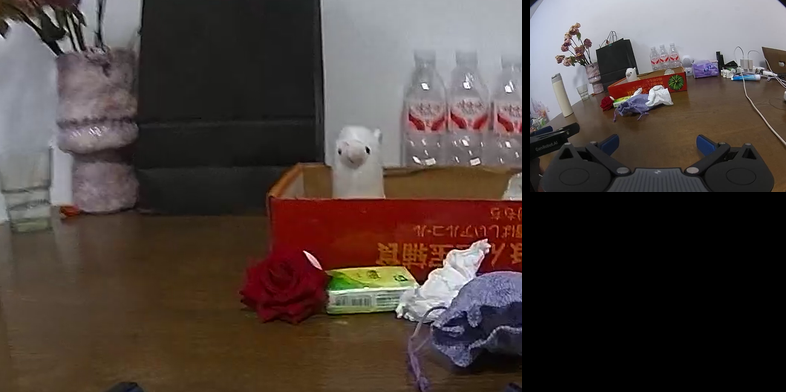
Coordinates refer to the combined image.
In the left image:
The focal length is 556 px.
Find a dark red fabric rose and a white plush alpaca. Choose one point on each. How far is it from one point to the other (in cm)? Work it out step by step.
Dark red fabric rose: at (286, 287), depth ≈ 37.1 cm
White plush alpaca: at (357, 162), depth ≈ 52.6 cm
Difference across the image ≈ 12.2 cm
Depth difference = 52.6 - 37.1 = 15.5 cm
Total distance = √(difference across the image² + depth difference²) = √(12.2² + 15.5²) = 19.7 cm
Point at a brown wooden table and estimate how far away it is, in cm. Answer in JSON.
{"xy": [104, 332], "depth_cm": 35.7}
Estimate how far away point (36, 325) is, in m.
0.366
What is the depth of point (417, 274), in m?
0.447
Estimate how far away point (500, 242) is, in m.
0.433
